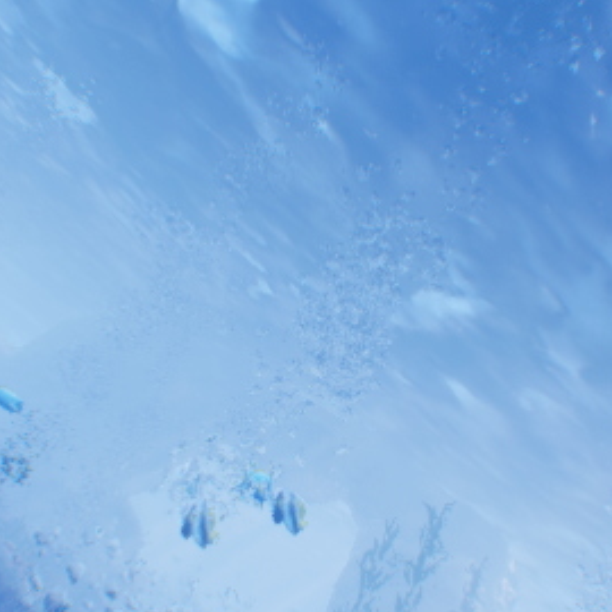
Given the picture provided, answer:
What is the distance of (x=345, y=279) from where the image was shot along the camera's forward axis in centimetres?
2097

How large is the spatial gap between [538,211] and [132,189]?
46.9 feet

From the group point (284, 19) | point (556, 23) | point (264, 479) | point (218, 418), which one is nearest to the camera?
point (264, 479)

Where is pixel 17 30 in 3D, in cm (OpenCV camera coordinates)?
(-762, -708, 2033)

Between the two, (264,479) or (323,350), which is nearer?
(264,479)

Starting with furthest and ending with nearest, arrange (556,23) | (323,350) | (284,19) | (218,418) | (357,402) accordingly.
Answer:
(218,418) → (357,402) → (323,350) → (284,19) → (556,23)

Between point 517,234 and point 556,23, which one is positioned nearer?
point 556,23

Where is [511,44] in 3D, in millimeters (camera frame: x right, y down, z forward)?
(3191, -3962, 11853)

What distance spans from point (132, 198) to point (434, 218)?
1218 centimetres

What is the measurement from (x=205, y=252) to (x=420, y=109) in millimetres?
12483

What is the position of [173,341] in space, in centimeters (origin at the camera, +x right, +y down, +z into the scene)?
(-624, 186, 3430)

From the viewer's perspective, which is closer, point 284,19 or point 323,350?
point 284,19

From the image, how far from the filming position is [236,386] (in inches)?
1277

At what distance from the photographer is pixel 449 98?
13.4 metres

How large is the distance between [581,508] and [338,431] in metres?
10.6

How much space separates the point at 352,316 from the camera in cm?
2257

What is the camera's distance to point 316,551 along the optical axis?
68709 millimetres

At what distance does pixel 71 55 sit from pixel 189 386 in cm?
1683

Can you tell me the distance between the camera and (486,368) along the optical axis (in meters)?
20.4

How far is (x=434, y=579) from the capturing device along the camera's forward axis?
89.2 feet

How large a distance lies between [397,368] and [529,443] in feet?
15.8

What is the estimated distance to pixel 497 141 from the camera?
13.6m

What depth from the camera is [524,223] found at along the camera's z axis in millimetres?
14827
